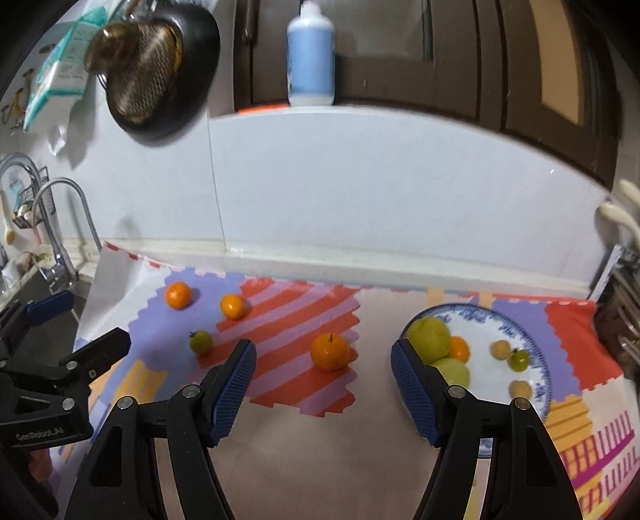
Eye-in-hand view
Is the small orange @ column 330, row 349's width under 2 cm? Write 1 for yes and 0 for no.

0

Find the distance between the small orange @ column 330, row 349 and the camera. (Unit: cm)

around 23.5 cm

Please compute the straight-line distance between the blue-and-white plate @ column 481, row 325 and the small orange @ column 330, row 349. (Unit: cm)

around 21.4 cm

